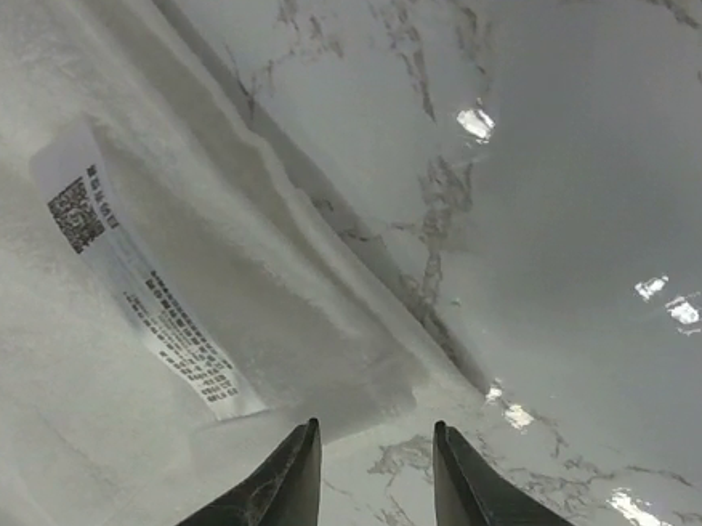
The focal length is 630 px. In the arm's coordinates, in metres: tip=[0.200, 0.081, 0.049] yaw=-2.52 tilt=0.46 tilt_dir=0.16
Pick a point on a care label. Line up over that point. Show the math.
Care label: at (68, 170)
Spot straight below the gripper: (425, 356)
Gap right in the image ~ -0.088 m
Gap up in the image ~ 0.048 m
Image right, in the arm's axes = (cos(yaw), sin(yaw)) = (cos(-2.52), sin(-2.52)) = (-0.813, -0.582)
Image up, in the arm's axes = (-sin(yaw), cos(yaw)) = (0.582, -0.813)
Move = gap right * image right + gap up * image up = -0.088 * (-0.813, -0.582) + 0.048 * (0.582, -0.813) = (0.099, 0.012) m
Goal = tip + move = (0.200, 0.081) + (0.099, 0.012) = (0.299, 0.093) m
Distance to move = sqrt(0.099**2 + 0.012**2) = 0.100 m
Lined up before moving (within 0.02 m)? 0.100 >= 0.02, so no
